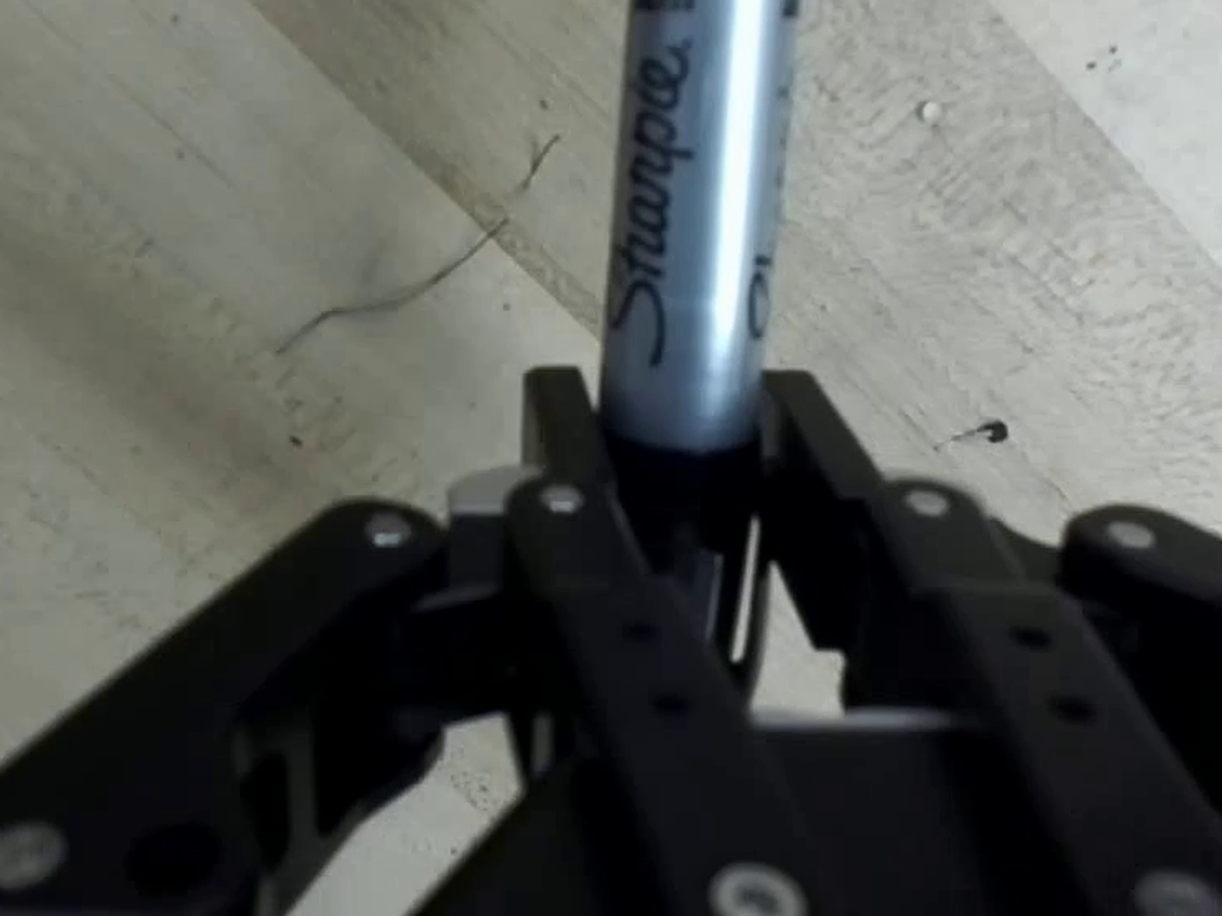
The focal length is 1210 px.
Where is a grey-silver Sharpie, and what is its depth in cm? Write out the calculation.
Position in the image: (694, 219)
Opposite edges: (624, 81), (791, 96)
Apparent span = sqrt((791 - 624)^2 + (96 - 81)^2) = 168 px
Actual span ≈ 2.0 cm
Depth = focal length * actual span / apparent span = 1210 * 2.0 / 168 = 14.4 cm
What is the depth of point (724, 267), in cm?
14.7
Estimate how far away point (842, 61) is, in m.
0.218
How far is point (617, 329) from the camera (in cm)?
15.4
